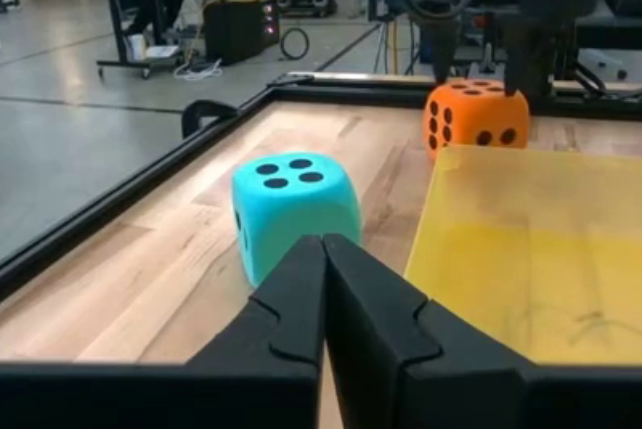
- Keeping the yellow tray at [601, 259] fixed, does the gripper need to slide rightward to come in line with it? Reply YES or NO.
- YES.
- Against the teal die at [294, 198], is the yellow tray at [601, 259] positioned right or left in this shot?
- Right.
